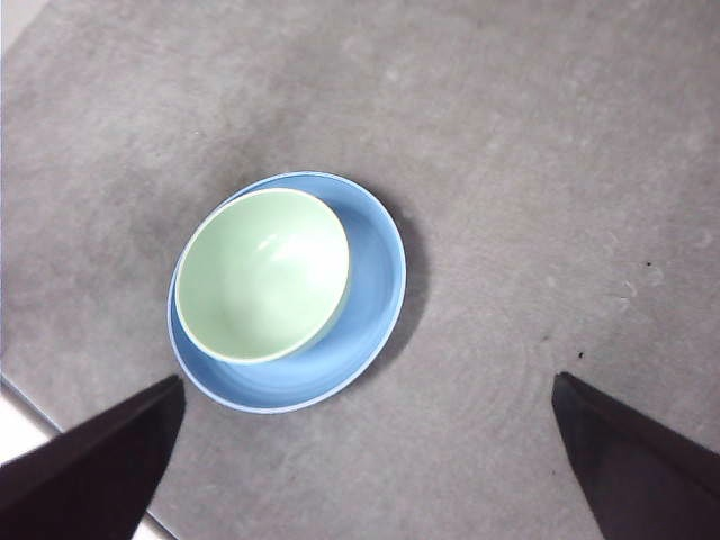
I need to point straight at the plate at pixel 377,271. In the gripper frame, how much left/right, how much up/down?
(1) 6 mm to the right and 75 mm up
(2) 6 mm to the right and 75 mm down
2
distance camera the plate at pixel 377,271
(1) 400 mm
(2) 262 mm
1
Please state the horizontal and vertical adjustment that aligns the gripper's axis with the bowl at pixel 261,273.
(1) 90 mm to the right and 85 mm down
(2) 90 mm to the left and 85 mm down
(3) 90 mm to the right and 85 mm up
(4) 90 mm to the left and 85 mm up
2
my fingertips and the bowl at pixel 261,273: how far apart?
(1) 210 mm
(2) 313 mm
2
